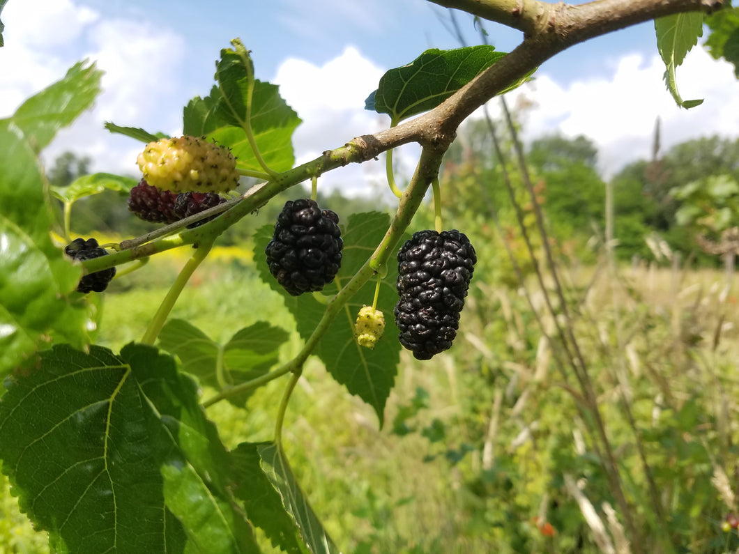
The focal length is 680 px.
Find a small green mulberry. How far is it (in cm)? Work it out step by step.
Pixel: (188, 165)
Edge pixels: (136, 159), (238, 172)
Apparent size = √((238 − 136)² + (172 − 159)²) = 103 px
Physical size ≈ 1.9 cm
Distance = focal length × physical size ÷ apparent size = 680 × 1.9 ÷ 103 = 12.5 cm
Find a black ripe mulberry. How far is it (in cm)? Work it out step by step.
Pixel: (431, 290)
Edge pixels: (420, 359), (442, 232)
Apparent size = √((442 − 420)² + (359 − 232)²) = 129 px
Physical size ≈ 2.5 cm
Distance = focal length × physical size ÷ apparent size = 680 × 2.5 ÷ 129 = 13.2 cm
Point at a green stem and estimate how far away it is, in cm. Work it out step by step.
Pixel: (174, 293)
Edge pixels: (144, 343), (207, 242)
Apparent size = √((207 − 144)² + (343 − 242)²) = 119 px
Physical size ≈ 2.4 cm
Distance = focal length × physical size ÷ apparent size = 680 × 2.4 ÷ 119 = 13.7 cm
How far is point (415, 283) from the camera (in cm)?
13.3
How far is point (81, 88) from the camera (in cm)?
10.5
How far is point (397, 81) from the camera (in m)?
0.144
